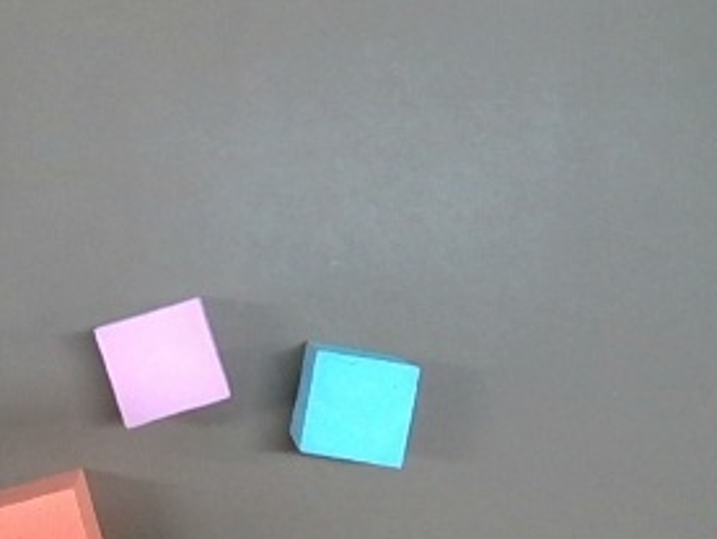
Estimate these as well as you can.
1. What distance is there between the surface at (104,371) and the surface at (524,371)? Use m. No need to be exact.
Best guess: 0.26 metres.
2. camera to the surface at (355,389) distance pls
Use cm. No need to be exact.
The camera is 56 centimetres from the surface at (355,389).
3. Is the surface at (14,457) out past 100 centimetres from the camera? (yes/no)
No
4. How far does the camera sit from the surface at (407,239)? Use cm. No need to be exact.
Looks like 63 centimetres.
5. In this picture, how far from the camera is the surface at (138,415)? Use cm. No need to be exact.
The surface at (138,415) sits about 55 centimetres away.
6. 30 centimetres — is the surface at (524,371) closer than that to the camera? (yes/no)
No
